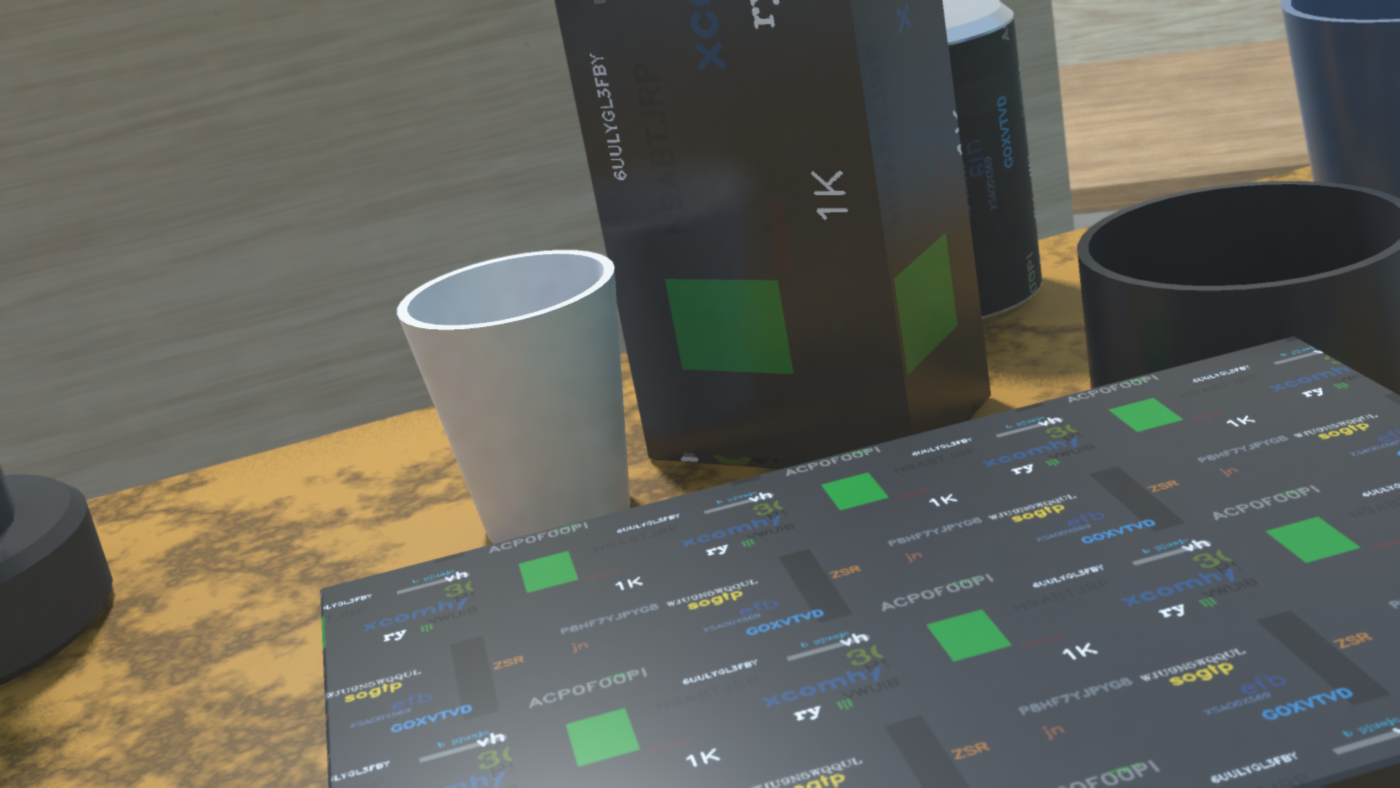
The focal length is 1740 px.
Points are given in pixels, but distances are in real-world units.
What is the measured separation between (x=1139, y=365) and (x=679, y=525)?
0.142 metres

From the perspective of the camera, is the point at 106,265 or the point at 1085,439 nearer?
the point at 1085,439

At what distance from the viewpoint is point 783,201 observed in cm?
51.1

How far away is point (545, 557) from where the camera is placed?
36.7cm

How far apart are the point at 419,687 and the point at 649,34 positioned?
24.7cm

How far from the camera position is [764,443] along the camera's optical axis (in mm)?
551

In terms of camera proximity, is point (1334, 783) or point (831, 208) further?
point (831, 208)

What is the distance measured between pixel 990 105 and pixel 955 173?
0.256ft

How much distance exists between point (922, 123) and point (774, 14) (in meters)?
0.061

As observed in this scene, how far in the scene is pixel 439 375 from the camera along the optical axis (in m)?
0.507

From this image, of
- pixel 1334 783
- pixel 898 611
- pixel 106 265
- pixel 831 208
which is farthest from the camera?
pixel 106 265

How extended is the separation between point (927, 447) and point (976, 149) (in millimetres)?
251

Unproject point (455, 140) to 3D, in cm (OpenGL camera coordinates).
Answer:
(-12.8, 13.3, -91.1)

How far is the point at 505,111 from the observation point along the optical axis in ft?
3.000

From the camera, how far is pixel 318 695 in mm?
471

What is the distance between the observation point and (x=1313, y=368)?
0.387 metres

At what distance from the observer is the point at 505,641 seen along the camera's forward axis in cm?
33.6

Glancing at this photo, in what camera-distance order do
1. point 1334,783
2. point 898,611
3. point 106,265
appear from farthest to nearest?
point 106,265 > point 898,611 > point 1334,783

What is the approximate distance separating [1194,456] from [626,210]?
0.232 meters

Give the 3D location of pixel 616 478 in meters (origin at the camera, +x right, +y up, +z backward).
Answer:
(-0.026, -0.026, -0.532)

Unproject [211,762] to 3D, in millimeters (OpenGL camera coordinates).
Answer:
(-126, -95, -448)

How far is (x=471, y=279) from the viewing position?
54.7cm
